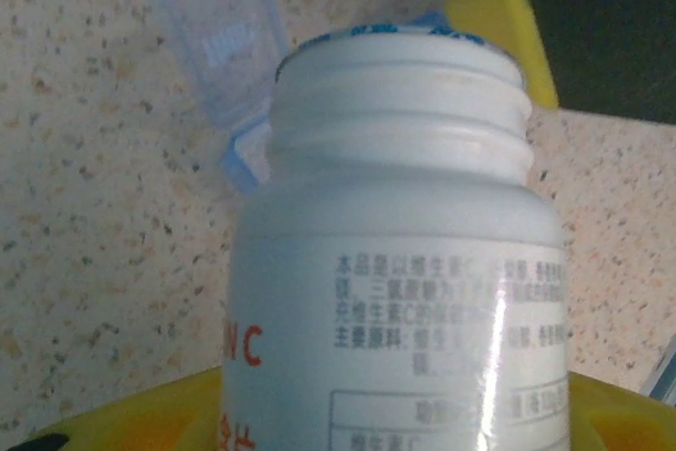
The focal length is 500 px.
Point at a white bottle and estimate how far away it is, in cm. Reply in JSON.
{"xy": [395, 364], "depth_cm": 4.9}
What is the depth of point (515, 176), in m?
0.063
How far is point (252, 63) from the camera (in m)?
0.155
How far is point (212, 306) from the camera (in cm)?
13.9
